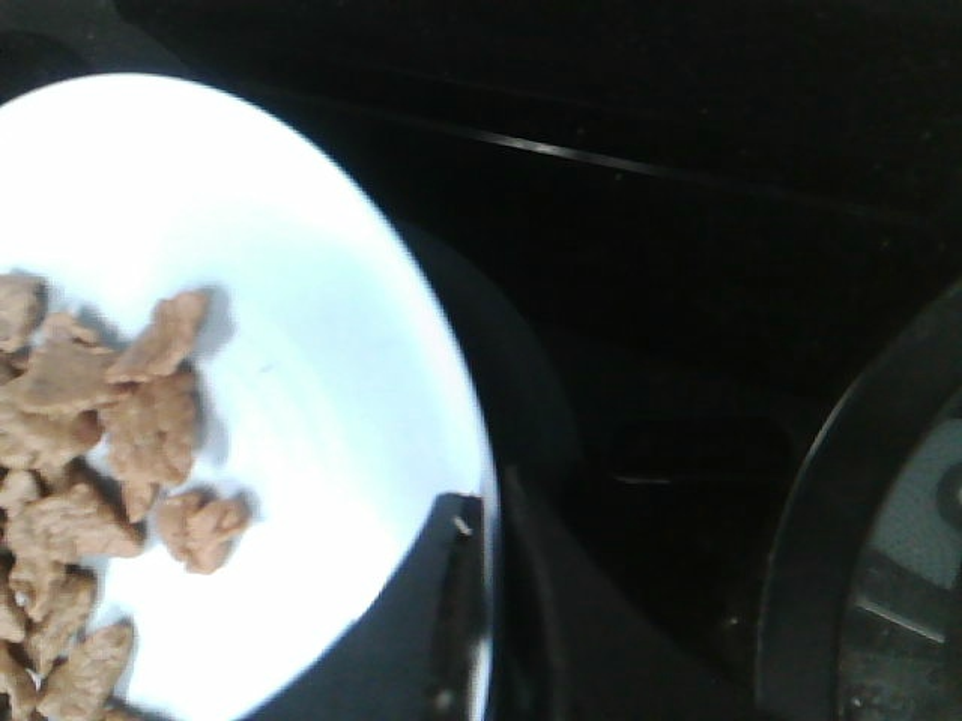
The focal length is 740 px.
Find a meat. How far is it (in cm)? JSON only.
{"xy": [78, 687], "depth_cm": 15.9}
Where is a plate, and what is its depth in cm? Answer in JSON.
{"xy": [148, 187], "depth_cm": 14.7}
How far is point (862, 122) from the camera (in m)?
0.15
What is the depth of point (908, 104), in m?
0.15
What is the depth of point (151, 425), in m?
0.15
